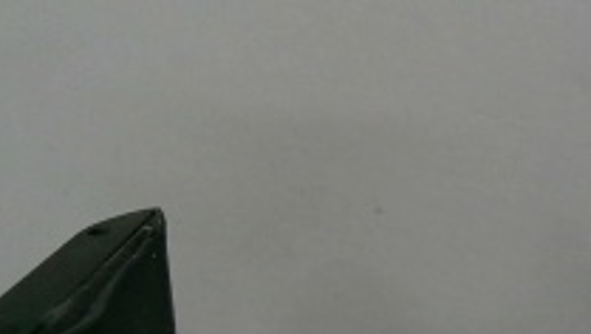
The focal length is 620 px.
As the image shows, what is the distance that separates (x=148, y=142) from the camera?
0.168 metres

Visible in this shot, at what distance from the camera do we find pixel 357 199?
155mm

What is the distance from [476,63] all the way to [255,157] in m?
0.073

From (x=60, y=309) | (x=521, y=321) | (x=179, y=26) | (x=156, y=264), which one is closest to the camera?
(x=60, y=309)

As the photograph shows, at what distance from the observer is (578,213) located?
0.149 m

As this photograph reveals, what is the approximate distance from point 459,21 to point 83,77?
0.114 m

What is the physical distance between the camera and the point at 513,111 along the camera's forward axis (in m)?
0.171

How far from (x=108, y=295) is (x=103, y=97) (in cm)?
11.2

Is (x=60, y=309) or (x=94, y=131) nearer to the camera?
(x=60, y=309)

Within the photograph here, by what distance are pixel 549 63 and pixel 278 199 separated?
9.5 centimetres

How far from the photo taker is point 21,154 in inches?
6.60

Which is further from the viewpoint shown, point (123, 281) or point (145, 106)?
point (145, 106)

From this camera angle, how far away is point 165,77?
18.3 centimetres

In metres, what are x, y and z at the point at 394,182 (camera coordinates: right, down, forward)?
(0.026, 0.004, 0.157)

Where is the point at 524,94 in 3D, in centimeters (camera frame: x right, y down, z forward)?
(6.7, -2.1, 17.5)

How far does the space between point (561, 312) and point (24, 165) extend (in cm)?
13.7

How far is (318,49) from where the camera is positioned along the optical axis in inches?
7.42

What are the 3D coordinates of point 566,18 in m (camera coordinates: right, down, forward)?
(0.089, -0.049, 0.195)

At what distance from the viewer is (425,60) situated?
184mm

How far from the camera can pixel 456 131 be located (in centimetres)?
16.7

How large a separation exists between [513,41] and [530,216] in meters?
0.066

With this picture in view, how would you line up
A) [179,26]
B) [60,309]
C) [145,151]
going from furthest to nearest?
[179,26] > [145,151] > [60,309]

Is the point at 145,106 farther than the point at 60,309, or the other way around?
the point at 145,106
